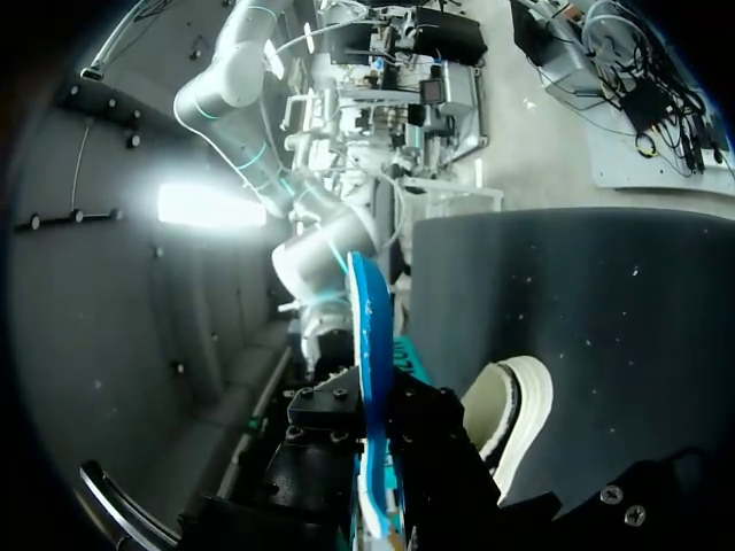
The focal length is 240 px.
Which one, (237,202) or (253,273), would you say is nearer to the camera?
(237,202)

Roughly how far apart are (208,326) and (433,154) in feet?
11.91

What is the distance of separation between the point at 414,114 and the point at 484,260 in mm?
2198

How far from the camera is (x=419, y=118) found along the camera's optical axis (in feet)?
6.15

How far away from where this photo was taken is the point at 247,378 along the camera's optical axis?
10.738 ft

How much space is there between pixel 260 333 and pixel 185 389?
7.365 ft

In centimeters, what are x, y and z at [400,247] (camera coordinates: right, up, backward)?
(14.6, 19.4, -133.7)

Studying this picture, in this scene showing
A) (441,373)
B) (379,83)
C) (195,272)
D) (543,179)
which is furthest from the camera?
(195,272)

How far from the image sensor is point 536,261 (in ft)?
0.66

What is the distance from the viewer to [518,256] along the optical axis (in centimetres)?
23.3

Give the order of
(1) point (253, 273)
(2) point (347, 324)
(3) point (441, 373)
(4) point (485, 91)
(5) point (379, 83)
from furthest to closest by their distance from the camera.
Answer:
(1) point (253, 273) → (5) point (379, 83) → (4) point (485, 91) → (3) point (441, 373) → (2) point (347, 324)

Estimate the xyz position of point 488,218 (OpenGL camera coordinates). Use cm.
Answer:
(15.6, 8.6, -29.7)

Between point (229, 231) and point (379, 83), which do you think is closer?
point (379, 83)

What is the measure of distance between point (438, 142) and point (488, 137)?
998mm

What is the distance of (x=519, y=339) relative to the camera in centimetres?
22.5

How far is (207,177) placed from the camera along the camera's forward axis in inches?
95.85

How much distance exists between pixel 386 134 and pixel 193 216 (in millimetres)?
2933

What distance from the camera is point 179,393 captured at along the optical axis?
199.9 centimetres

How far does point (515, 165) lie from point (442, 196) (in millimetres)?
887

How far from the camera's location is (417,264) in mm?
710

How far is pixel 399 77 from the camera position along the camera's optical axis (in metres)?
1.82

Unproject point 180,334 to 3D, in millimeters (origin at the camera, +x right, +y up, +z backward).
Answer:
(-2322, -629, -2191)

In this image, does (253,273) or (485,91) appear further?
(253,273)
